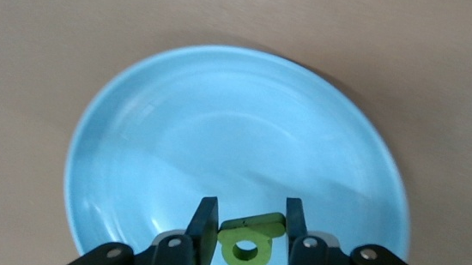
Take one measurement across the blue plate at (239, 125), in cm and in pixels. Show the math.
Physical size ~ 17.7 cm
Opposite edges: (71, 148), (389, 152)
Apparent size = sqrt((389 - 71)**2 + (152 - 148)**2) = 318 px
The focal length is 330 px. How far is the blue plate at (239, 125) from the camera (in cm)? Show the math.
Depth = focal length * physical size / apparent size = 330 * 17.7 / 318 = 18.4 cm
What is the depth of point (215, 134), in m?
0.20
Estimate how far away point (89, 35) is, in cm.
20.2
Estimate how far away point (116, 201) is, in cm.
20.7
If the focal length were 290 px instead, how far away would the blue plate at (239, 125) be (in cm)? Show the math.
Depth = focal length * physical size / apparent size = 290 * 17.7 / 318 = 16.1 cm
